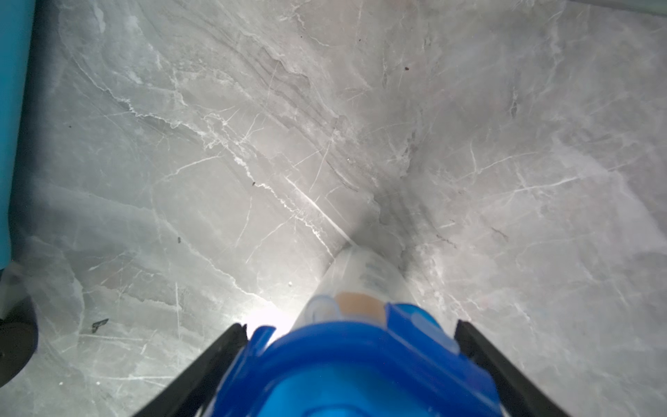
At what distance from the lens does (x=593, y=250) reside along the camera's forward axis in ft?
0.635

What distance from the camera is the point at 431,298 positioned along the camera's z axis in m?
0.204

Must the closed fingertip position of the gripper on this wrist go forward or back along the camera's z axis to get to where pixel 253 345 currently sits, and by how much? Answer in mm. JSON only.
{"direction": "back", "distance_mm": 31}

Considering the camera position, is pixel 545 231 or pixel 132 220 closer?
pixel 545 231

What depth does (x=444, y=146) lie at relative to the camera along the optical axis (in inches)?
7.70

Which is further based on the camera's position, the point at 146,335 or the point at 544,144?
the point at 146,335

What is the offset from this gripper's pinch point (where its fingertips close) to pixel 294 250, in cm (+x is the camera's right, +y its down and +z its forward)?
(-4.7, -1.0, 11.4)

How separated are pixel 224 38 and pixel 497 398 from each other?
274 mm

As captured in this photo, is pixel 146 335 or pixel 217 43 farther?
pixel 146 335

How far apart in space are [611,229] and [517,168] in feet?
0.297

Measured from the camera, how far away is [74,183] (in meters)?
0.217

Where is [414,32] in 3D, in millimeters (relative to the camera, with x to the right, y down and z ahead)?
(54, -129, 192)

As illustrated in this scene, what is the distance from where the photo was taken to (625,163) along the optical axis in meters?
0.189

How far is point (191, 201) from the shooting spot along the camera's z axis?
21.1cm

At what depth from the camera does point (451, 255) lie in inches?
7.90

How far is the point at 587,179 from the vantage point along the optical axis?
0.191 meters

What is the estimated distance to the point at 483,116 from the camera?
0.193 m

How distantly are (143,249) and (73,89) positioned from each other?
5.83 inches

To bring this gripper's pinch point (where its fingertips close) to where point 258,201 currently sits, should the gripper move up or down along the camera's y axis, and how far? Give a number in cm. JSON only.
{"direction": "up", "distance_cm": 5.0}

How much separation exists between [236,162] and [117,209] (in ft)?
0.398

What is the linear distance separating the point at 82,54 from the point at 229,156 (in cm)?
15.8

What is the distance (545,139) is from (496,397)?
0.639ft

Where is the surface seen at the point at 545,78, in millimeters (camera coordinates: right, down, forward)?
(158, -92, 188)

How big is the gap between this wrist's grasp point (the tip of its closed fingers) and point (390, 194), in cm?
12.6

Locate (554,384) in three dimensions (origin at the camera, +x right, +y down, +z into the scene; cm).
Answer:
(17.7, 15.0, 20.2)
